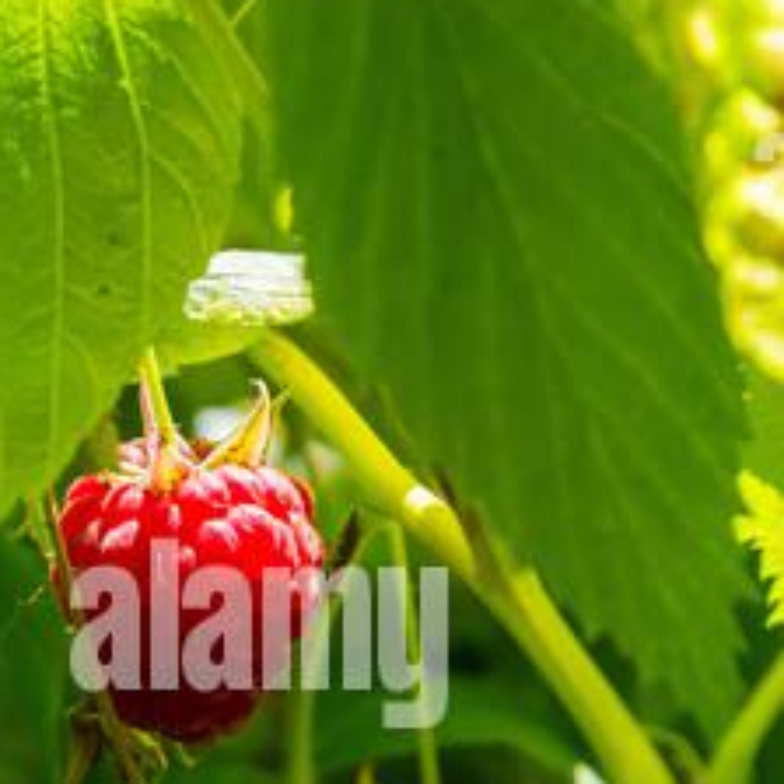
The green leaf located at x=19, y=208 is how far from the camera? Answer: The green leaf located at x=19, y=208 sits about 31.7 cm away.
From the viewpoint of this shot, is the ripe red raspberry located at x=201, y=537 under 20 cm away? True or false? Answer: false
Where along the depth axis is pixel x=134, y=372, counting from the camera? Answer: Its depth is about 32.0 cm.
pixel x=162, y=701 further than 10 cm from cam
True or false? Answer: true
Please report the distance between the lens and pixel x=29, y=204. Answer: 31.7 cm.
